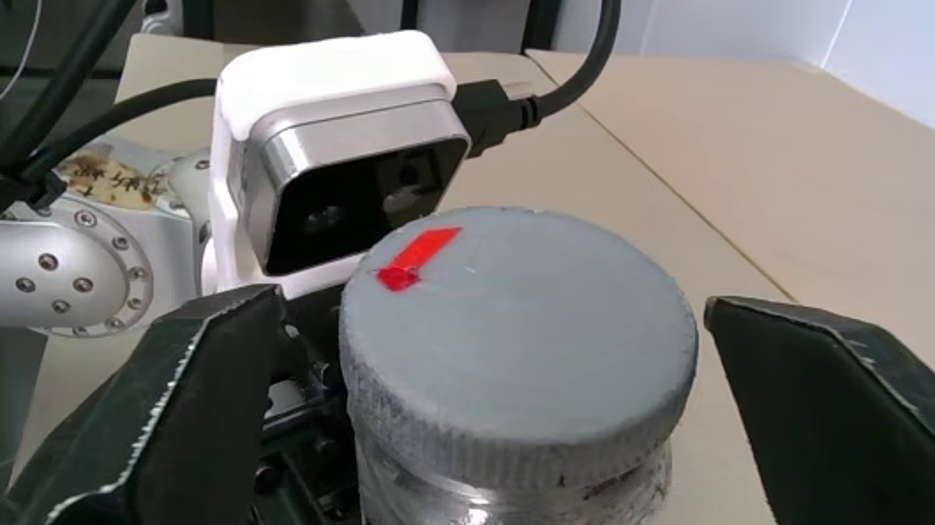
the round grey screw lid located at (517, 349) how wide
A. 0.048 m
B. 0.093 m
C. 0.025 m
A
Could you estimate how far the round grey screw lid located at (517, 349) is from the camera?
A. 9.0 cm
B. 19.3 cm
A
